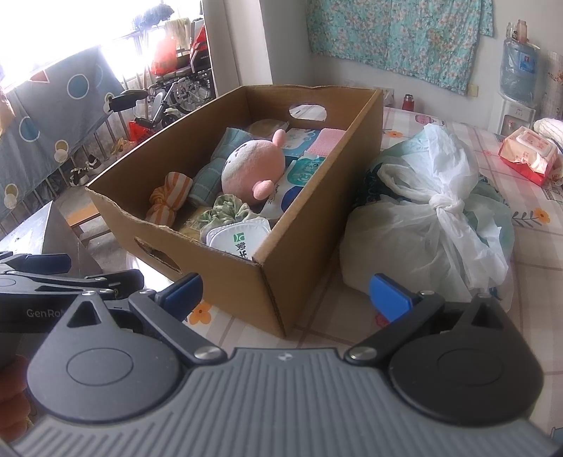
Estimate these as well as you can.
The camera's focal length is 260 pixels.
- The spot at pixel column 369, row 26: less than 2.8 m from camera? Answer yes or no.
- yes
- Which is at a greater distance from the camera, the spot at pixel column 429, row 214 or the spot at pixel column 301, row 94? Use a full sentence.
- Of the pair the spot at pixel column 429, row 214 and the spot at pixel column 301, row 94, the one farther out is the spot at pixel column 301, row 94.
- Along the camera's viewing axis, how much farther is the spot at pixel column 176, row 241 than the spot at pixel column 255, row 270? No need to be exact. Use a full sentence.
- How much farther the spot at pixel column 176, row 241 is than the spot at pixel column 255, row 270 from the camera: 0.03 m.
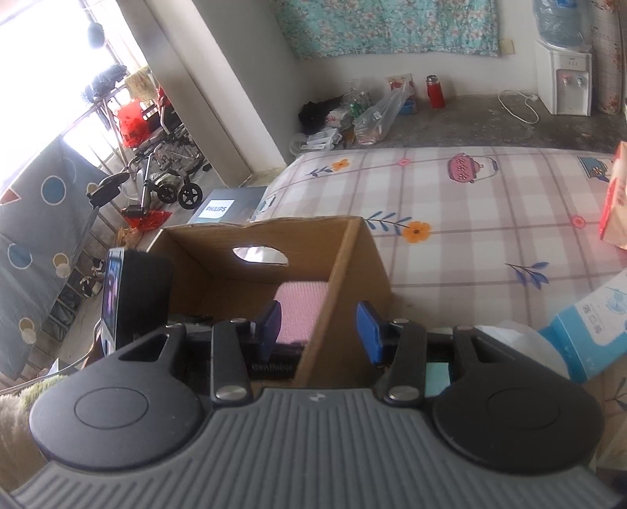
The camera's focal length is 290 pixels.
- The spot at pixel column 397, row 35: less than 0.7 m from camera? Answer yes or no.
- no
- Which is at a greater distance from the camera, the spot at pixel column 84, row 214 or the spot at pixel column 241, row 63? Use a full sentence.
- Of the pair the spot at pixel column 84, row 214 and the spot at pixel column 241, row 63, the one farther out is the spot at pixel column 84, row 214.
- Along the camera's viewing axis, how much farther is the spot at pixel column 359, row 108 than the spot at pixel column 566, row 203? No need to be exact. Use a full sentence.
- How much farther the spot at pixel column 359, row 108 is than the spot at pixel column 566, row 203 from the camera: 1.31 m.
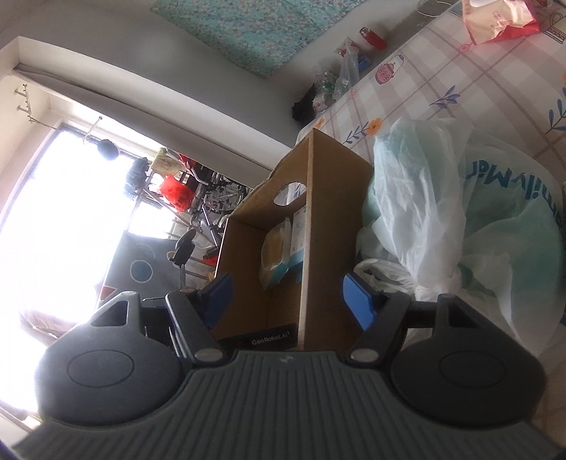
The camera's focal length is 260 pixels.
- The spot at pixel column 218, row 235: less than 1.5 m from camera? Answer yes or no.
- no
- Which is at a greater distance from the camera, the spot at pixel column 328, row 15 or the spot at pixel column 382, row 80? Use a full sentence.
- Of the pair the spot at pixel column 328, row 15 and the spot at pixel column 382, row 80, the one farther out is the spot at pixel column 328, row 15.
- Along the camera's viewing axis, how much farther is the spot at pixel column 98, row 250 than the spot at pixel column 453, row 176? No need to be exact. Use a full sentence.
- How much farther the spot at pixel column 98, row 250 is than the spot at pixel column 453, row 176 from the camera: 2.08 m.
